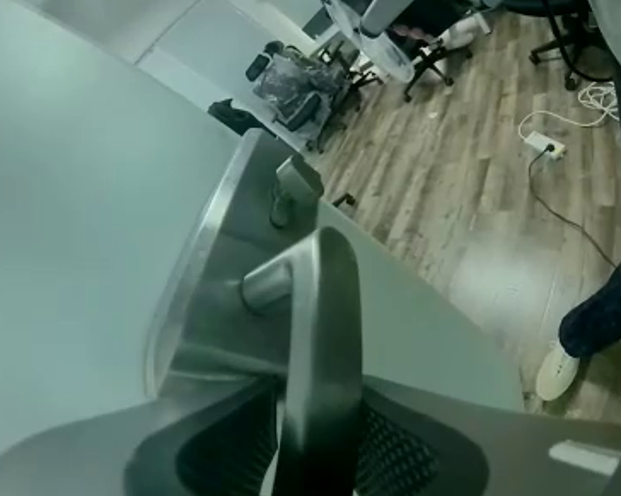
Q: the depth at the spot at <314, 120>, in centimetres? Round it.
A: 259 centimetres from the camera.
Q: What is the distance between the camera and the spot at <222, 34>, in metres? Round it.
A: 2.49 metres.
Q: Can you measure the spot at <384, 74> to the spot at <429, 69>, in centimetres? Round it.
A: Approximately 68 centimetres.
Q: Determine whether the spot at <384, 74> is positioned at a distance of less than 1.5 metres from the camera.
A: No.
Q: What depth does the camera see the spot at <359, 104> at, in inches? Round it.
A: Depth: 97 inches.
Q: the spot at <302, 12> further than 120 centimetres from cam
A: Yes.
